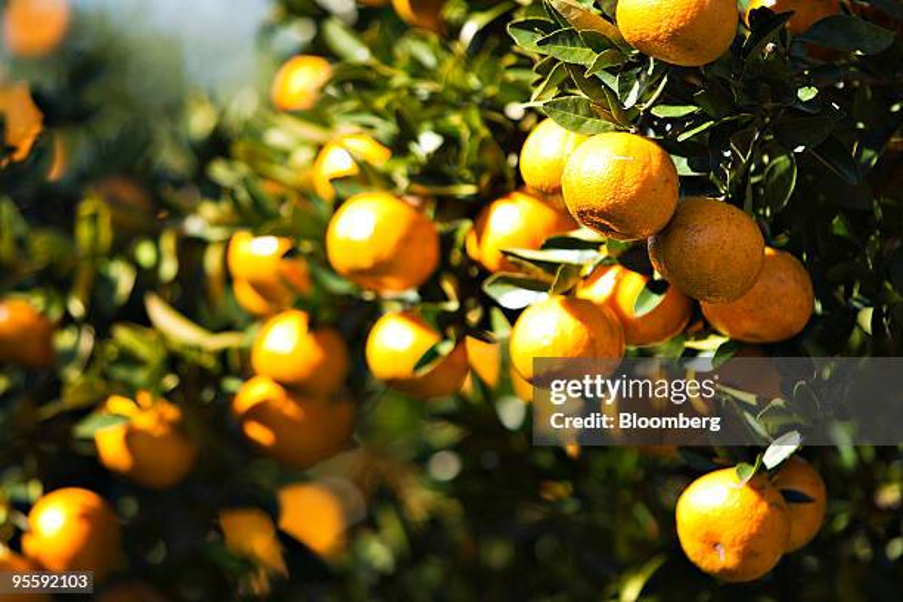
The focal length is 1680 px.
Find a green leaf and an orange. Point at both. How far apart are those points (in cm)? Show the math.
Green leaf: at (188, 328), depth ≈ 112.7 cm
Orange: at (292, 422), depth ≈ 105.5 cm
Offset in the image plane ≈ 9.7 cm
Depth offset = 112.7 - 105.5 = 7.2 cm
Distance = sqrt(offset in the image plane^2 + depth offset^2) = sqrt(9.7^2 + 7.2^2) = 12.1 cm
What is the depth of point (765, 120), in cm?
86.1
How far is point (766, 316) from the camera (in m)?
0.873
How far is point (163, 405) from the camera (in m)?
1.103
